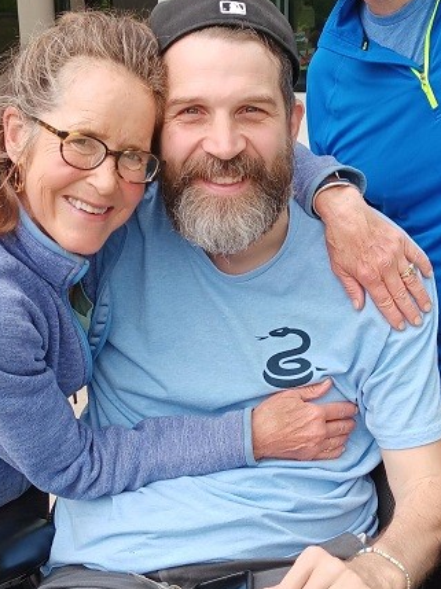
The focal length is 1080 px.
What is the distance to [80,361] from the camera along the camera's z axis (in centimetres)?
188

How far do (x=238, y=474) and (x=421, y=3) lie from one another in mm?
955

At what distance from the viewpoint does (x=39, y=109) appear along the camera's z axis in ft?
5.82

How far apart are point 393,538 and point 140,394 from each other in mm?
548

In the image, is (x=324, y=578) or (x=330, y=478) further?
(x=330, y=478)

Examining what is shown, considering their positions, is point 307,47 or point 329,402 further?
point 307,47

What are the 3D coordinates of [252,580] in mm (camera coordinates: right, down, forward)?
(50, 448, 1685)

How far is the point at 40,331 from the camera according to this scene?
1.75m

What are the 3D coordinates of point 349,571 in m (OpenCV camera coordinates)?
(0.19, 0.42, 1.61)

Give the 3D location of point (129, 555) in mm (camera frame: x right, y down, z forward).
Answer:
(-157, 454, 1872)

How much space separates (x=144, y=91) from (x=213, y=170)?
185 millimetres

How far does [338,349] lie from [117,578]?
0.56 m

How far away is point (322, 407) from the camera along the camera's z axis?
1.88 meters

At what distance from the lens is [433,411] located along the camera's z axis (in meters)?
1.91

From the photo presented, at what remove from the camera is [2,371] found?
1684 mm

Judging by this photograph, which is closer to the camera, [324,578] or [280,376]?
[324,578]

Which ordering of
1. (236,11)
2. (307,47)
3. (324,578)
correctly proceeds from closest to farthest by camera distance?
1. (324,578)
2. (236,11)
3. (307,47)

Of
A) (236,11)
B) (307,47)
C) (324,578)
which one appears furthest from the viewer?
(307,47)

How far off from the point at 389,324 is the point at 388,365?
0.07 metres

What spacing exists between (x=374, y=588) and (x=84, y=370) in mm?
632

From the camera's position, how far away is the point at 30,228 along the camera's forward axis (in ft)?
5.82

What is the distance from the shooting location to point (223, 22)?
73.3 inches

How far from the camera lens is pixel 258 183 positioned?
191 cm
